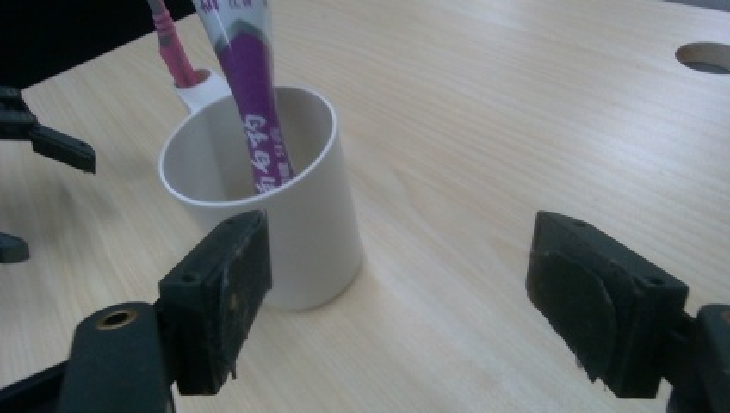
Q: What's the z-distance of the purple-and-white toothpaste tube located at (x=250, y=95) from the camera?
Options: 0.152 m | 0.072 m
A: 0.152 m
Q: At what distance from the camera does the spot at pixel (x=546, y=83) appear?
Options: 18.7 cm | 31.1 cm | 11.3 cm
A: 31.1 cm
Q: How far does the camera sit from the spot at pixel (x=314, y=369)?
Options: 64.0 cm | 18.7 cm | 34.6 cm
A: 18.7 cm
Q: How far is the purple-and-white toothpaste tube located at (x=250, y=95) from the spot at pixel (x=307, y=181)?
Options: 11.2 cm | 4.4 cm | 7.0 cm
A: 4.4 cm
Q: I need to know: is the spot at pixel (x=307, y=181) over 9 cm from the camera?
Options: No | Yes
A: Yes
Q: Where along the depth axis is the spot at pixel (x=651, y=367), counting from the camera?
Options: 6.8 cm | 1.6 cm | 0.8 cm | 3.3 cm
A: 6.8 cm
